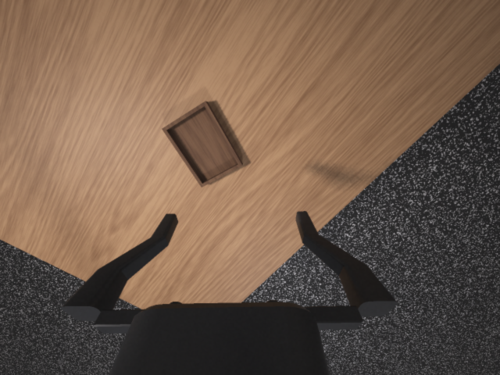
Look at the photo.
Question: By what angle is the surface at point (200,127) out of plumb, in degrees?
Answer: 90

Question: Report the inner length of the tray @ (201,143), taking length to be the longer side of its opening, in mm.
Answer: 77

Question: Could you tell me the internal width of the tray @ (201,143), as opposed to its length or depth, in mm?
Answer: 54

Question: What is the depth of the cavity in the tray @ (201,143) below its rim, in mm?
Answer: 8

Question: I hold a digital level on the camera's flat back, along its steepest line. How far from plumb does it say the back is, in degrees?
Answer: 70

